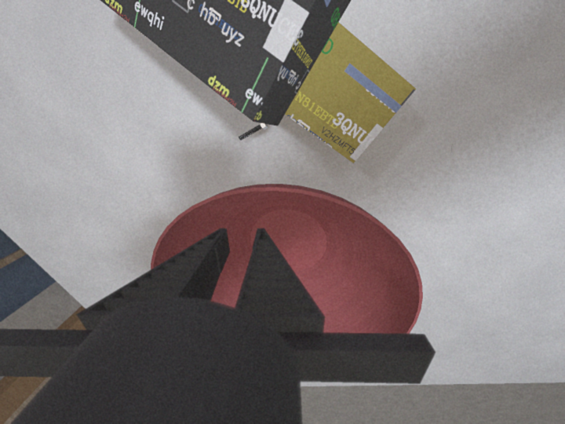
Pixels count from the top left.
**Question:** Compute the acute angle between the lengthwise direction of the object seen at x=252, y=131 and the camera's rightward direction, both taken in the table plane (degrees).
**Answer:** 28

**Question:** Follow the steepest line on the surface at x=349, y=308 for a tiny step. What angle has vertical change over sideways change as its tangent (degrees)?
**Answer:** 55

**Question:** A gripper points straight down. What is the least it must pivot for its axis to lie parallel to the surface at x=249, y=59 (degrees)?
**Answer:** 72

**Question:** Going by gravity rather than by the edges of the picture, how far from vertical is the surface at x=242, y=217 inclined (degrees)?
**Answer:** 43

